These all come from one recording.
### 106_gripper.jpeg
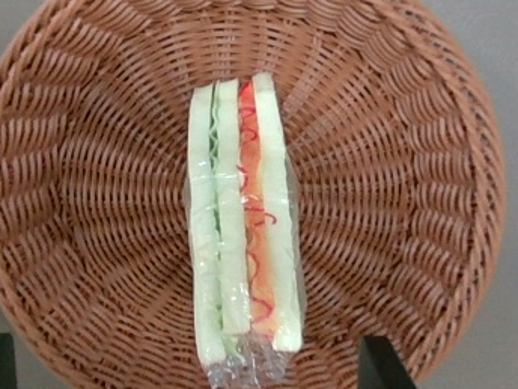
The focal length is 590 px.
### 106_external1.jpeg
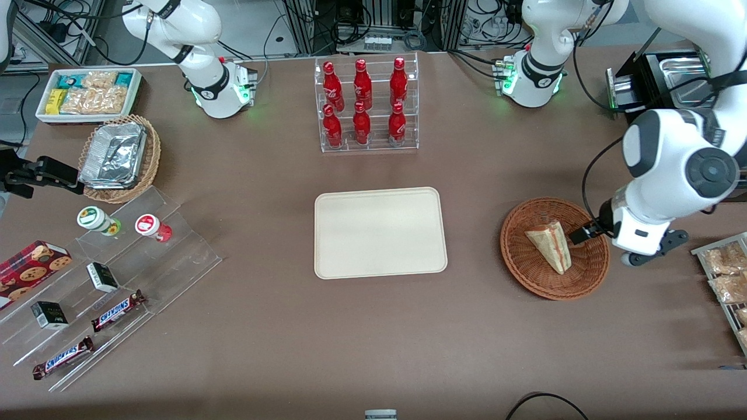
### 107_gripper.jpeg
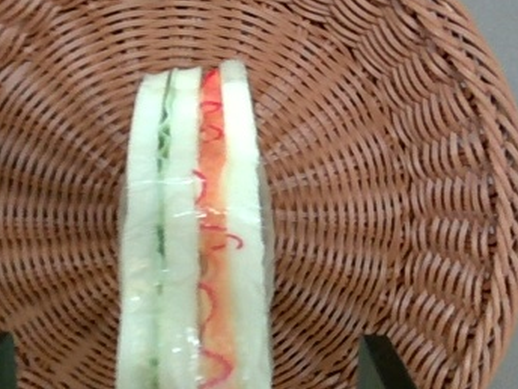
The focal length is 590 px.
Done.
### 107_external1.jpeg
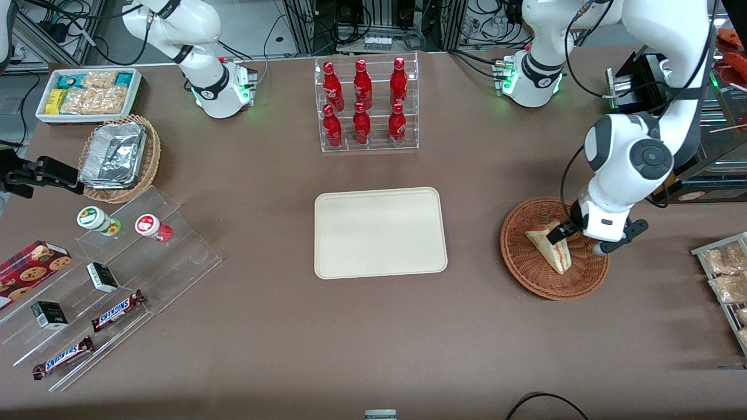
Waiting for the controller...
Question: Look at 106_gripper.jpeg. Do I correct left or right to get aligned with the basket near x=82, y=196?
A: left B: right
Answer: A

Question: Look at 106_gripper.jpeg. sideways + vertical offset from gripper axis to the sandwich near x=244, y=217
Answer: right: 0.018 metres and up: 0.004 metres

